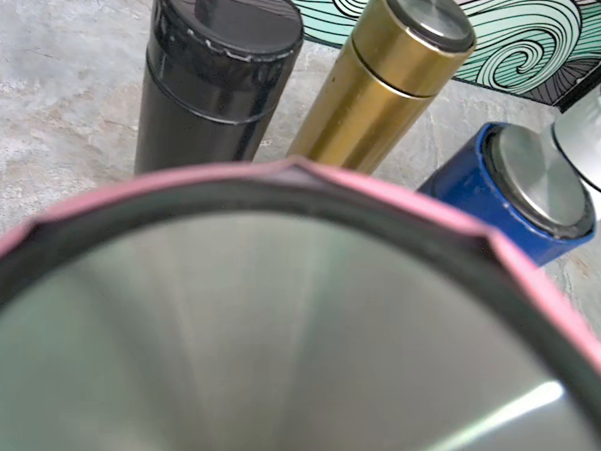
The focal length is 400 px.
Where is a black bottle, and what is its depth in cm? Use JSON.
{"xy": [224, 41], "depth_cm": 14.9}
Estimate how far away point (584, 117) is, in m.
0.23
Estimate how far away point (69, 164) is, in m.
0.37
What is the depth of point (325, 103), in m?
0.27
